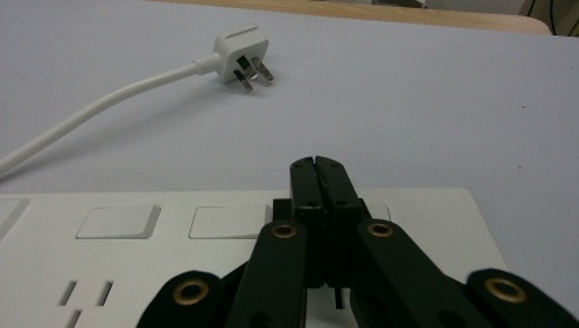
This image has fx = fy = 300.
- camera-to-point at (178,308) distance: 5 centimeters.
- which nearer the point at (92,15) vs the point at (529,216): The point at (529,216).
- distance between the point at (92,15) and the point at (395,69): 34 centimeters.
